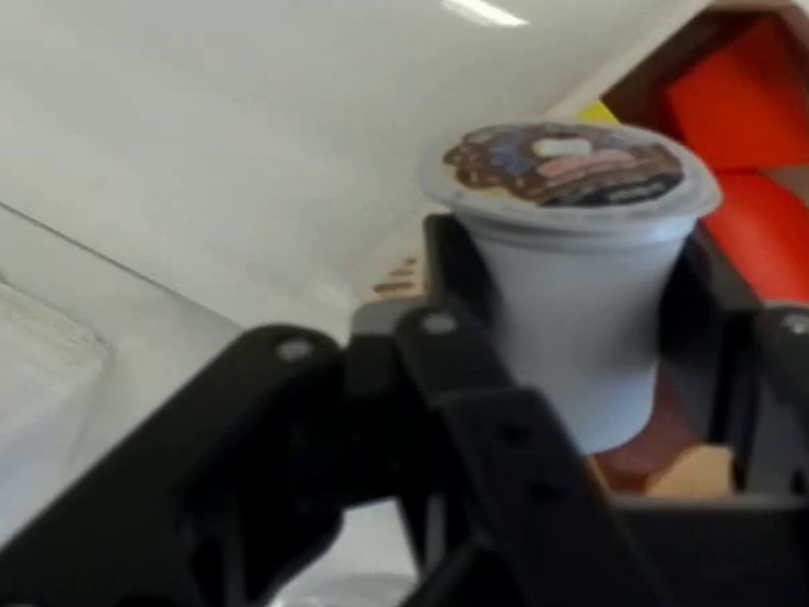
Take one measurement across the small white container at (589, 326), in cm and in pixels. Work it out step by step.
Actual size ~ 3.6 cm
Edges: (495, 312), (712, 211)
Size in the image = sqrt((712 - 495)**2 + (312 - 211)**2) = 239 px
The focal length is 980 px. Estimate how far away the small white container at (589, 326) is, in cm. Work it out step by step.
Distance = focal length * actual size / size in the image = 980 * 3.6 / 239 = 14.8 cm
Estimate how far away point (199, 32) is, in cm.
30.8
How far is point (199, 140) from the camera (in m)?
0.312
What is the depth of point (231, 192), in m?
0.312
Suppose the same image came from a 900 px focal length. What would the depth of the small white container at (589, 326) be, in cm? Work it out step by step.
Distance = focal length * actual size / size in the image = 900 * 3.6 / 239 = 13.6 cm
